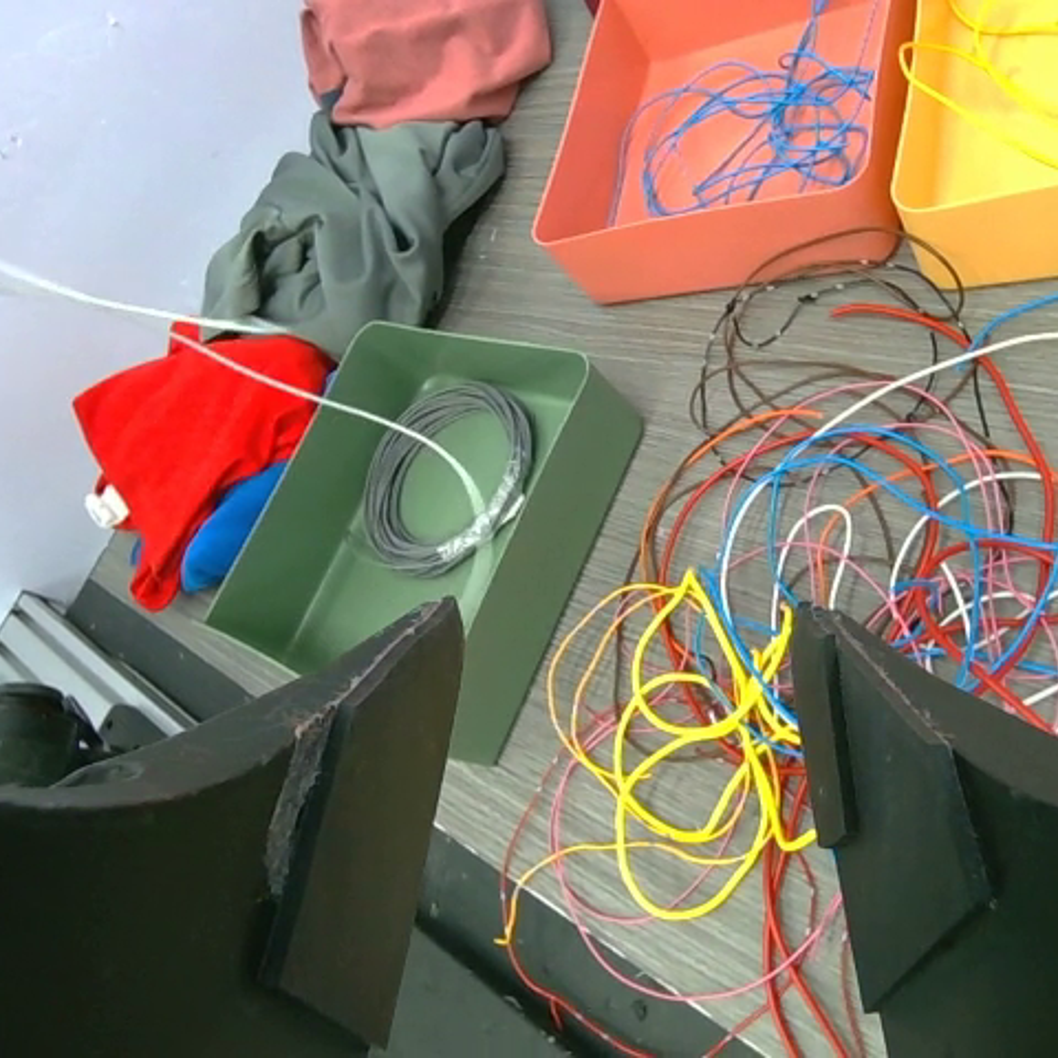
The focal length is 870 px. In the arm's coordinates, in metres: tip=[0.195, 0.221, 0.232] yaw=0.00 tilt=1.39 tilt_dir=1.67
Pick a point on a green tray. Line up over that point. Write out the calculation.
Green tray: at (309, 589)
Spot straight below the gripper: (922, 817)
Error right in the image ≈ -0.334 m
Error up in the image ≈ 0.153 m
Image right, in the arm's axes = (cos(yaw), sin(yaw)) = (cos(0.00), sin(0.00)) = (1.000, 0.000)
Image up, in the arm's axes = (-sin(yaw), cos(yaw)) = (0.000, 1.000)
Move = error right × image right + error up × image up = -0.334 × (1.000, 0.000) + 0.153 × (0.000, 1.000) = (-0.334, 0.153) m
Target = tip + move = (0.195, 0.221) + (-0.334, 0.153) = (-0.139, 0.374) m
Distance to move = √((-0.334)² + 0.153²) = 0.367 m
Lined up before moving (within 0.02 m)? 0.367 ≥ 0.02, so no
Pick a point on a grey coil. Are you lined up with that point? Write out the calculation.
Grey coil: at (441, 408)
Spot straight below the gripper: (922, 817)
Error right in the image ≈ -0.244 m
Error up in the image ≈ 0.252 m
Image right, in the arm's axes = (cos(yaw), sin(yaw)) = (cos(0.00), sin(0.00)) = (1.000, 0.000)
Image up, in the arm's axes = (-sin(yaw), cos(yaw)) = (0.000, 1.000)
Move = error right × image right + error up × image up = -0.244 × (1.000, 0.000) + 0.252 × (0.000, 1.000) = (-0.244, 0.252) m
Target = tip + move = (0.195, 0.221) + (-0.244, 0.252) = (-0.049, 0.473) m
Distance to move = √((-0.244)² + 0.252²) = 0.351 m
Lined up (within 0.02 m)? 0.351 ≥ 0.02, so no
